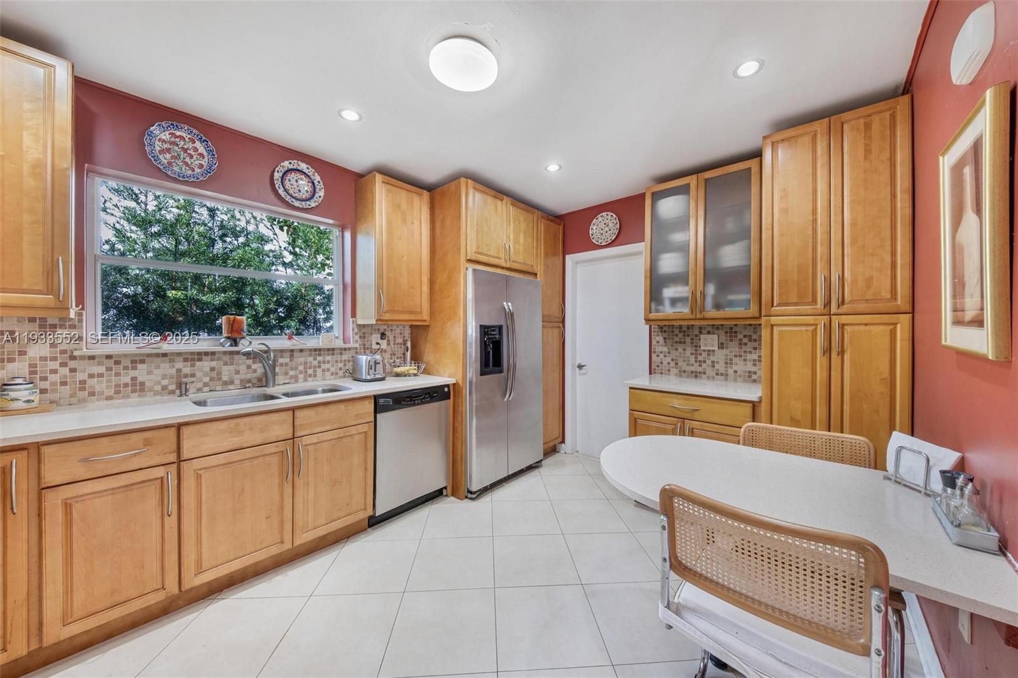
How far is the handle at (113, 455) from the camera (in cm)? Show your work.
Edges: (80, 462), (146, 450)
Physical size ≈ 27.0 cm
Size in the image = √((146 − 80)² + (462 − 450)²) = 67 px
Focal length ≈ 340 px
Depth = focal length × physical size ÷ size in the image = 340 × 27.0 ÷ 67 = 137.0 cm
